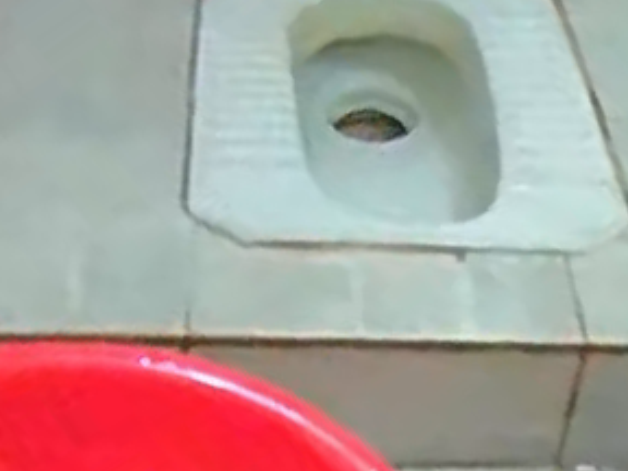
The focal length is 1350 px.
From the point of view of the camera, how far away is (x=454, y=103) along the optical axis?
1339mm

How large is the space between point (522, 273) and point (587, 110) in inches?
9.07

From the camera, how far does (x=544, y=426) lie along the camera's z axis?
39.88 inches

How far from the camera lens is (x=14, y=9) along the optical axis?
130.7 centimetres

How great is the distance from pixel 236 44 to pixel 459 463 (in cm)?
47.2

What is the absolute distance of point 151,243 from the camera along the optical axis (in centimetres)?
104.7

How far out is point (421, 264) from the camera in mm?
1050

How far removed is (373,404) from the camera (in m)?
1.013

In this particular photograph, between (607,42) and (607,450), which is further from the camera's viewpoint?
(607,42)

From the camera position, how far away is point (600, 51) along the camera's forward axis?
132.9cm

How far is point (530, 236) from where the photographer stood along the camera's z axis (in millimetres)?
1113

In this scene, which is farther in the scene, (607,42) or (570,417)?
(607,42)

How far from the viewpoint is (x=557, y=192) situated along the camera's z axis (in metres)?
1.134

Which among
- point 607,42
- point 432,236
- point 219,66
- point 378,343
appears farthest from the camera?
point 607,42

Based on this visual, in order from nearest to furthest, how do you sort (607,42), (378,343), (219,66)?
(378,343)
(219,66)
(607,42)

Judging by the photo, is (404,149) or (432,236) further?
(404,149)

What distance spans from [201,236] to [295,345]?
128 mm

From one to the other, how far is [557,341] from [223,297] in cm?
25.0

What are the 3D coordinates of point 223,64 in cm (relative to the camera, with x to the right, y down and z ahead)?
(-8.1, -15.4, 121.4)

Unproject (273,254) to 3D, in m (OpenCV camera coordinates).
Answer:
(-0.031, 0.014, 1.050)

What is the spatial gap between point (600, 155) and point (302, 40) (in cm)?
34.0

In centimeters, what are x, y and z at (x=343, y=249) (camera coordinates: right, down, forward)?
(2.3, 1.1, 105.9)

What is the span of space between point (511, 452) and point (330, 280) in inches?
7.53
